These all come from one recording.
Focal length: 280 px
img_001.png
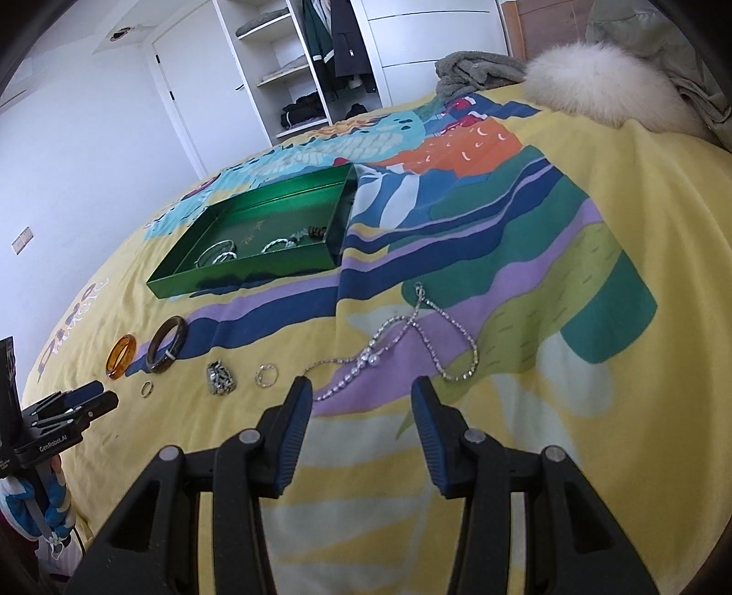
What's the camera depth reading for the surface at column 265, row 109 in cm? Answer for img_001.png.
131.9 cm.
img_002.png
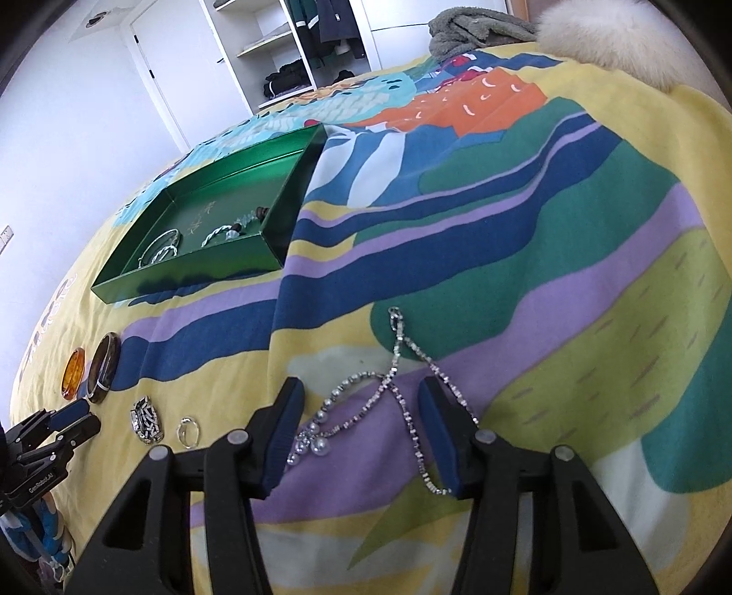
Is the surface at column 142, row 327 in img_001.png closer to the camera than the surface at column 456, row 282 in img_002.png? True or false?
False.
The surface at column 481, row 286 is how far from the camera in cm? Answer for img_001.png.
19.3 cm.
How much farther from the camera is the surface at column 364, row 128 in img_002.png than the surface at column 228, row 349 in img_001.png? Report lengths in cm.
4.8 cm.
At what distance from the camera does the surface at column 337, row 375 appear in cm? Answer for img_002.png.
11.9 cm.
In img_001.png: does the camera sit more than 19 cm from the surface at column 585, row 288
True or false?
False.
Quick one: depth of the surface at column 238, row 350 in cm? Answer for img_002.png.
15.4 cm.
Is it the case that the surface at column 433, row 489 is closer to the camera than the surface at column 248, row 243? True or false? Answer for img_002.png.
True.
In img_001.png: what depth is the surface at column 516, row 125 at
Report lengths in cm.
26.6 cm.
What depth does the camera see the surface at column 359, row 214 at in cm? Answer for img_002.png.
18.3 cm.
